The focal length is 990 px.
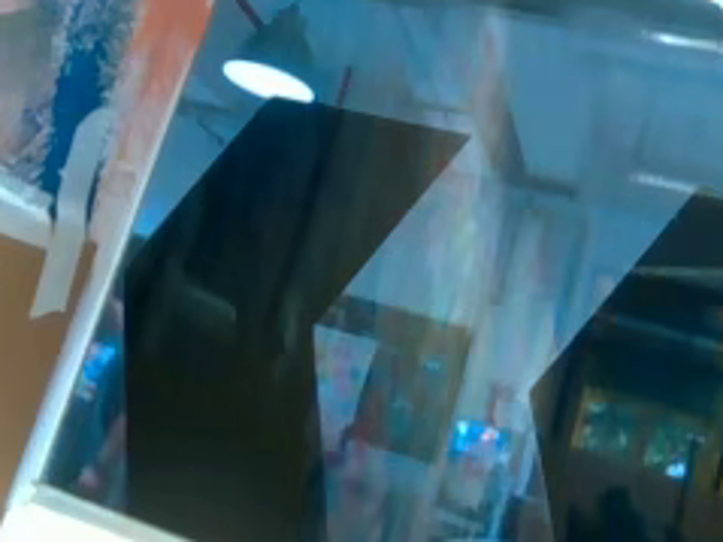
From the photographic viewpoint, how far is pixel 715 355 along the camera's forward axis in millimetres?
823

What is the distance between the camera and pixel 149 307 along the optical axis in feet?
3.134

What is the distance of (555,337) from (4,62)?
1.654ft

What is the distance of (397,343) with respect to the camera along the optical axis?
88.7cm

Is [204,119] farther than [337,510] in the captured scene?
Yes

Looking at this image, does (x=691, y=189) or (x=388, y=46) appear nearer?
(x=691, y=189)

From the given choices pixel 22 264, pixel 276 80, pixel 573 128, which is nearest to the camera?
pixel 22 264

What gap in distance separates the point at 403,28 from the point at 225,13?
190 millimetres

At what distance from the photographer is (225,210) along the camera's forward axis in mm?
954

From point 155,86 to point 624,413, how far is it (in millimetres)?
524

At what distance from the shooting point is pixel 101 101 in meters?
0.864

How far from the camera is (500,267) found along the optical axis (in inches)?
34.57

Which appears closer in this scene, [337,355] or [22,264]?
[22,264]

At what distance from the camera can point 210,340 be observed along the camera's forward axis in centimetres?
93.4

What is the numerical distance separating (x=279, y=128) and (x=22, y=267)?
281 mm

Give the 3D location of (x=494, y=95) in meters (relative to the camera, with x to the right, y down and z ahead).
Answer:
(0.124, -0.165, 0.911)

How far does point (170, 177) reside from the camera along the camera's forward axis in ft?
3.201

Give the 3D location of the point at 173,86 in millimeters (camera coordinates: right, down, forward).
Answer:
(-189, -186, 973)

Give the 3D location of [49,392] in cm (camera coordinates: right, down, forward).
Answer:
(-28.5, 10.9, 90.3)

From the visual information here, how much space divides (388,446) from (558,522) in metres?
0.153

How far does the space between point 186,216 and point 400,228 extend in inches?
8.53

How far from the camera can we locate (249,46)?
0.980 meters

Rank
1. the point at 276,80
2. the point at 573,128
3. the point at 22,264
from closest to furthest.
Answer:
1. the point at 22,264
2. the point at 573,128
3. the point at 276,80
